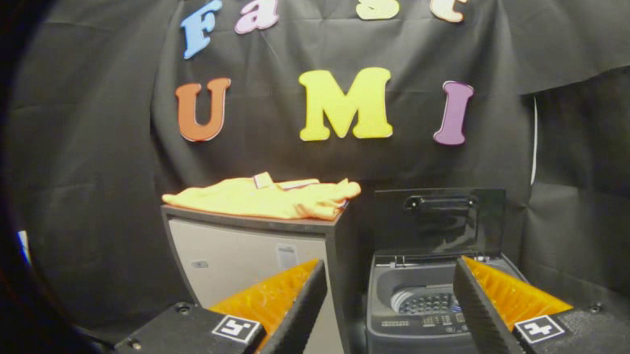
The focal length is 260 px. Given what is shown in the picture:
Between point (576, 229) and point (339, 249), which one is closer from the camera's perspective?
point (339, 249)

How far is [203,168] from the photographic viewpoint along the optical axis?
119.3 centimetres

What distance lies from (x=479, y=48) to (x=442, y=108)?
0.37 m

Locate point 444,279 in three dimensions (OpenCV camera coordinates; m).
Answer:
(0.330, 0.335, 0.600)

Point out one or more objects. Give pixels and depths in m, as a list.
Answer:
- washing machine [420, 344]: 0.375 m
- taller cabinet [250, 263]: 0.472 m

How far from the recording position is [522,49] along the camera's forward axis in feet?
2.21

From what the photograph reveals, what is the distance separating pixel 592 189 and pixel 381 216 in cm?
72.3

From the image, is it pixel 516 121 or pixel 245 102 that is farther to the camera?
pixel 245 102

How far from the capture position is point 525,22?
59.7 cm

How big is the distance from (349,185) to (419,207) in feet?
0.63

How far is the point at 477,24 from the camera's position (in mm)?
785

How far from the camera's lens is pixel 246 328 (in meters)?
0.08

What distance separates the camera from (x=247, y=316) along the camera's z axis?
0.10m

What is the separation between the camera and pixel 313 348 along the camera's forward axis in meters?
0.51

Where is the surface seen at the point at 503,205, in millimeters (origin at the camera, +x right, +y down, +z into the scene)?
(498, 99, 566)

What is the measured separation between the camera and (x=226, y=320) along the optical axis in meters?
0.08

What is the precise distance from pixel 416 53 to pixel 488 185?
712mm

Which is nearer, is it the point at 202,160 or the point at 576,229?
the point at 576,229
